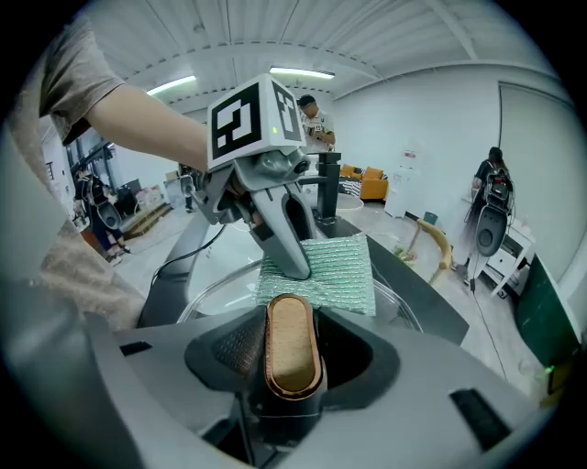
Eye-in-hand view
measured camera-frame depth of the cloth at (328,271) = 138 millimeters.
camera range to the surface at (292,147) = 118 millimeters.
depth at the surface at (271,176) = 120 millimeters.
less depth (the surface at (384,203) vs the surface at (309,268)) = The surface at (309,268).
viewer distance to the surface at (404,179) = 1775 millimeters.
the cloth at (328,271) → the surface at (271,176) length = 109 millimeters.
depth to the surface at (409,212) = 2112 millimeters.
